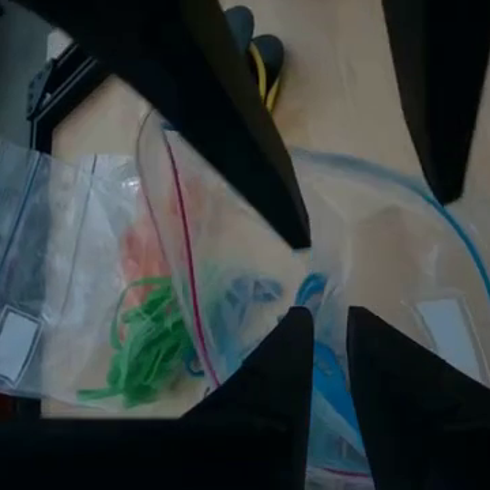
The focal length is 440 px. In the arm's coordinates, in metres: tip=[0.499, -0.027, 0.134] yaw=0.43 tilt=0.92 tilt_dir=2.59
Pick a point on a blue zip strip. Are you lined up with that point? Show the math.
Blue zip strip: at (343, 162)
Spot straight below the gripper: (476, 369)
Gap right in the picture ≈ -0.058 m
Gap up in the picture ≈ 0.128 m
Picture right, in the arm's axes = (cos(yaw), sin(yaw)) = (cos(0.43), sin(0.43)) = (0.909, 0.417)
Picture up, in the arm's axes = (-sin(yaw), cos(yaw)) = (-0.417, 0.909)
Move = gap right × picture right + gap up × picture up = -0.058 × (0.909, 0.417) + 0.128 × (-0.417, 0.909) = (-0.106, 0.092) m
Goal = tip + move = (0.499, -0.027) + (-0.106, 0.092) = (0.393, 0.065) m
Distance to move = √((-0.106)² + 0.092²) = 0.140 m
Lined up (within 0.02 m)? 0.140 ≥ 0.02, so no
